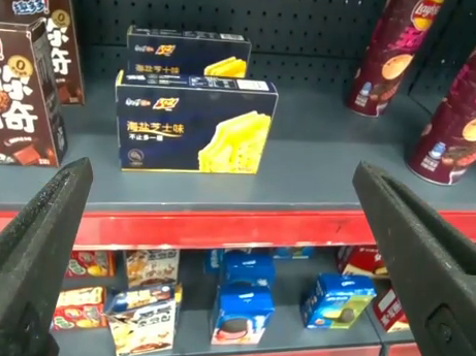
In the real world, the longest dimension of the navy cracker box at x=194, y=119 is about 159mm.
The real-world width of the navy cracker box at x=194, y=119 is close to 106mm.
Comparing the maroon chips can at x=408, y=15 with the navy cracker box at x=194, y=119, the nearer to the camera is the navy cracker box.
